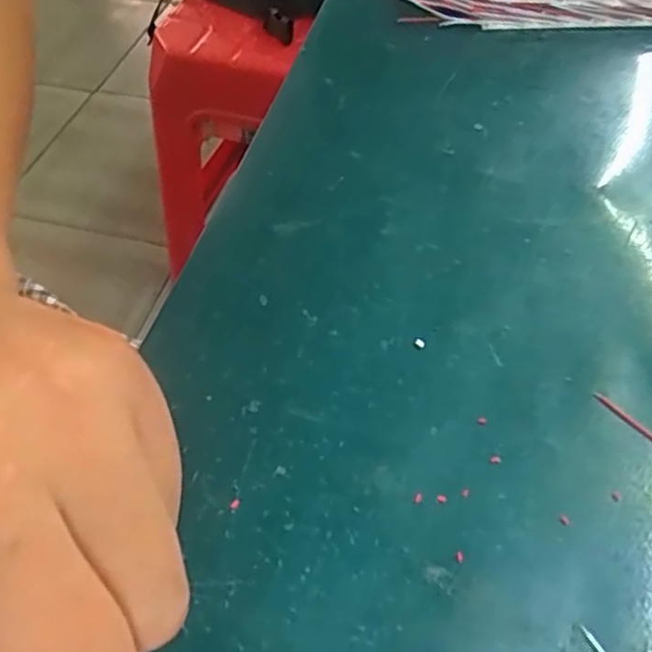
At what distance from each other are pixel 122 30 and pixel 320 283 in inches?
70.12

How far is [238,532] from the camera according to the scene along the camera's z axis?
195 millimetres

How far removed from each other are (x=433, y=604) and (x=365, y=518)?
27 mm

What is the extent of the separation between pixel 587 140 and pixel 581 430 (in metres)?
0.139

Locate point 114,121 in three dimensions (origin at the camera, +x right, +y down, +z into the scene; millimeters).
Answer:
(-489, -472, 1537)

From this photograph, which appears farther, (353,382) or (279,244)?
(279,244)

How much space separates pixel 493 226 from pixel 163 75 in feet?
2.059

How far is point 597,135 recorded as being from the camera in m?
0.293

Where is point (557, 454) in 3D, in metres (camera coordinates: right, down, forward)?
(0.067, 0.036, 0.207)

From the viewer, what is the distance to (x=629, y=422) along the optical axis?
21.2 centimetres

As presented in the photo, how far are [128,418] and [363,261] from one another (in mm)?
134

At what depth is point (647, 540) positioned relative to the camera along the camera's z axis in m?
0.193

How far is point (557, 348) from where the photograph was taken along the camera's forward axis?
228 mm

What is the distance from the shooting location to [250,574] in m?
0.189

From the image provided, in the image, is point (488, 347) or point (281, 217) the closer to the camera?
point (488, 347)

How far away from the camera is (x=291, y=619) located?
0.597 feet

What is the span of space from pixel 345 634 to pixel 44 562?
89 millimetres

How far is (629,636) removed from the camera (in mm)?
179

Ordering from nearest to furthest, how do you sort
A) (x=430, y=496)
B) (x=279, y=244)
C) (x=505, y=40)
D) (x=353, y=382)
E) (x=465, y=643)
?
(x=465, y=643)
(x=430, y=496)
(x=353, y=382)
(x=279, y=244)
(x=505, y=40)

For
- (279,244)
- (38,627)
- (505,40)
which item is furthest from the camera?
(505,40)

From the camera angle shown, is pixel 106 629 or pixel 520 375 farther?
pixel 520 375

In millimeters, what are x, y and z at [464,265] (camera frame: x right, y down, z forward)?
(50, -23, 252)

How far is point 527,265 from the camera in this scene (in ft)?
0.816
